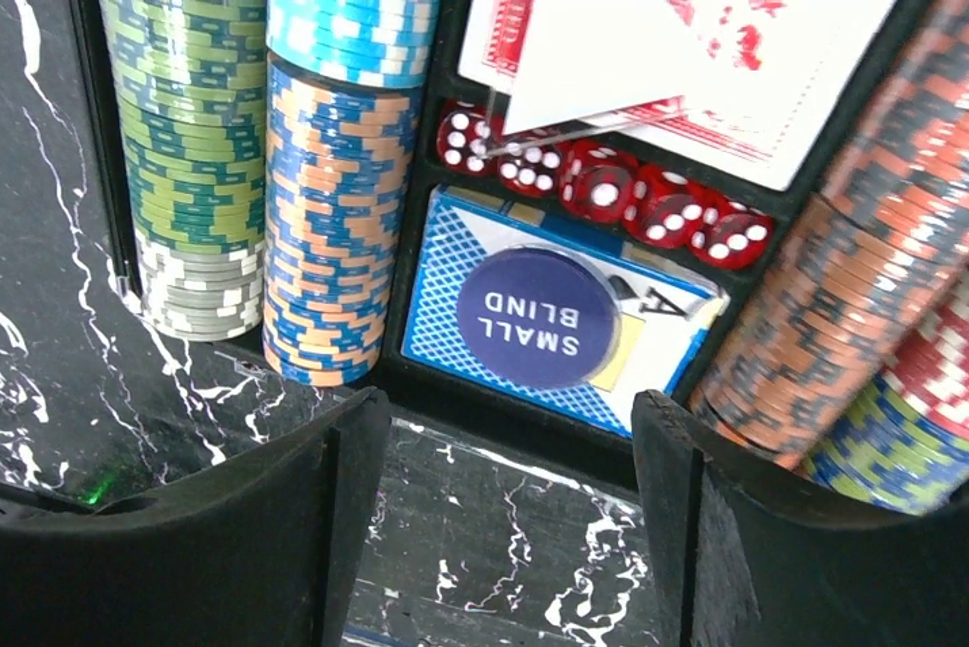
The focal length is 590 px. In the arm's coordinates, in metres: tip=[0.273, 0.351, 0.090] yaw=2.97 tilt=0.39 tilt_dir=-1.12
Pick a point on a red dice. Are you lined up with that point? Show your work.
Red dice: pixel (598, 172)
Spot straight below the gripper: (535, 333)
Offset right in the image ≈ 0.015 m
Offset up in the image ≈ 0.047 m
Image right, in the arm's axes = (cos(yaw), sin(yaw)) = (cos(2.97), sin(2.97)) = (-0.985, 0.171)
Image up, in the arm's axes = (-sin(yaw), cos(yaw)) = (-0.171, -0.985)
Move = offset right × image right + offset up × image up = 0.015 × (-0.985, 0.171) + 0.047 × (-0.171, -0.985) = (-0.023, -0.044) m
New position = tip + move = (0.273, 0.351) + (-0.023, -0.044) = (0.250, 0.307) m
Length of the move = √((-0.023)² + (-0.044)²) = 0.050 m
Lined up (within 0.02 m)? 0.050 ≥ 0.02, so no
